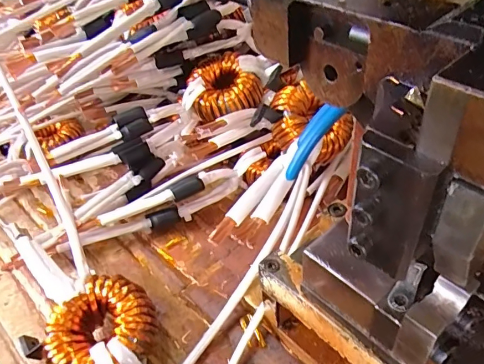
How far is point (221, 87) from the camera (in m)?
0.432
